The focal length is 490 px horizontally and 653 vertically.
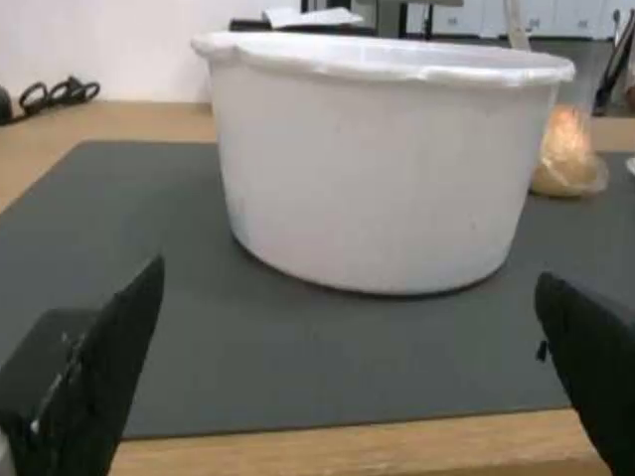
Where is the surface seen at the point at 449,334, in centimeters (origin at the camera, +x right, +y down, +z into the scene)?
(6.9, 3.8, 25.0)

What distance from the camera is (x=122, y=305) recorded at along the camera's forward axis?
0.10 meters

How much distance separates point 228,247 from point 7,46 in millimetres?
609

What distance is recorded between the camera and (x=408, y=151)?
24.2 cm

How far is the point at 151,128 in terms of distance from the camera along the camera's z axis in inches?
23.73

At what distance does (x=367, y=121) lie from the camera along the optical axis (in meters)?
0.23

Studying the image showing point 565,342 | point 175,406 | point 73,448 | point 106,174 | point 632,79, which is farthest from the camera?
point 632,79

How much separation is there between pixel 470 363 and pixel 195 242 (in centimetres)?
18.7

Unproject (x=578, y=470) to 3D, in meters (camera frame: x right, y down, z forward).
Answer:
(0.104, 0.069, 0.186)

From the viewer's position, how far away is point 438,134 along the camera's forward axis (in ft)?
0.79

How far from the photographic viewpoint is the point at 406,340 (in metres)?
0.24

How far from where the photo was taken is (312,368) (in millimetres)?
221

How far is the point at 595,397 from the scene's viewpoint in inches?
4.11

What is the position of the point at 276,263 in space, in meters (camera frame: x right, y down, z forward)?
(-0.024, 0.012, 0.282)

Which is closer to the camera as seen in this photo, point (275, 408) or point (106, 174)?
point (275, 408)

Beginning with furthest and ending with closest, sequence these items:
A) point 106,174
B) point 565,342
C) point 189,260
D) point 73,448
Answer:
point 106,174, point 189,260, point 565,342, point 73,448

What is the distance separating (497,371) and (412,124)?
0.319ft

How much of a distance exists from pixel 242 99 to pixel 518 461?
0.18 m

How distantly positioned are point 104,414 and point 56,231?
268mm

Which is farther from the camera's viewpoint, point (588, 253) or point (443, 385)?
point (588, 253)

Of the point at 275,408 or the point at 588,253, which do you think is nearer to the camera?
the point at 275,408

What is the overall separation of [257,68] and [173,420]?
132 millimetres

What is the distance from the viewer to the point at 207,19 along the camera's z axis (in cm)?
76.0
